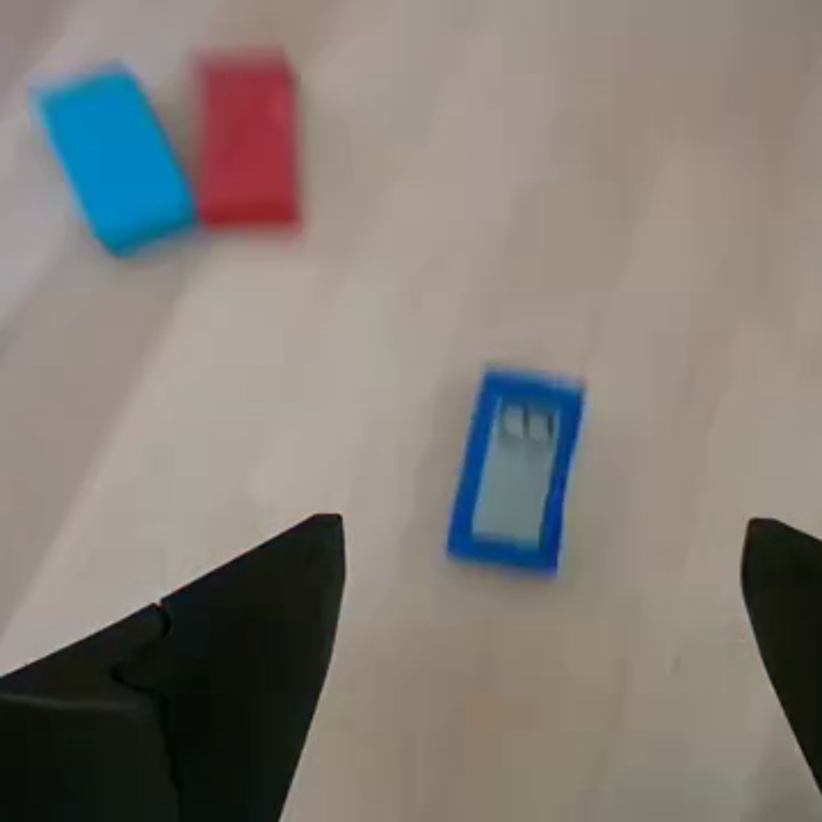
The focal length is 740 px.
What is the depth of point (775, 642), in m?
0.10
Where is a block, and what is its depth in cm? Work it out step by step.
Location: (103, 126)
Opposite edges: (69, 179), (164, 134)
Size in the image = √((164 - 69)² + (179 - 134)²) = 105 px
Actual size ≈ 3.5 cm
Depth = focal length × actual size / size in the image = 740 × 3.5 / 105 = 24.7 cm
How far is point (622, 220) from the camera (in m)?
0.28
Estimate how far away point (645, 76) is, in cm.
30.3
